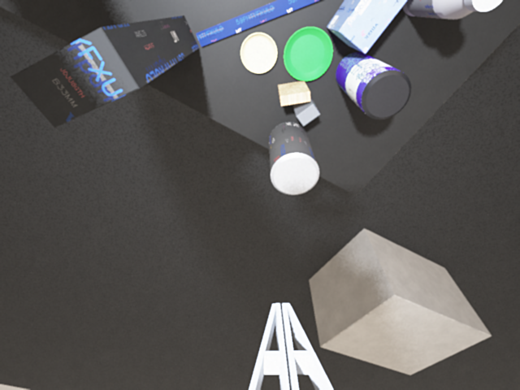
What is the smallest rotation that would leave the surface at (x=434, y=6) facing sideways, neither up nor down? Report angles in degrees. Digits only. 0
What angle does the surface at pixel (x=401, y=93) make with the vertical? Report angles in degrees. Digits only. 90
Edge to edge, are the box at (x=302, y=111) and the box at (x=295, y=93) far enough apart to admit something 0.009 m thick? no
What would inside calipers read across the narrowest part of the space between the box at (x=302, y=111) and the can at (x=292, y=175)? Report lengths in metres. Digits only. 0.018
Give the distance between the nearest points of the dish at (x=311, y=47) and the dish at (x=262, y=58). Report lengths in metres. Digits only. 0.010
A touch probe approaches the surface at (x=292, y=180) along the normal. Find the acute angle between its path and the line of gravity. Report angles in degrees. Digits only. 0
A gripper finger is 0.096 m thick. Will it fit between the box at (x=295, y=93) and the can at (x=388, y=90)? no
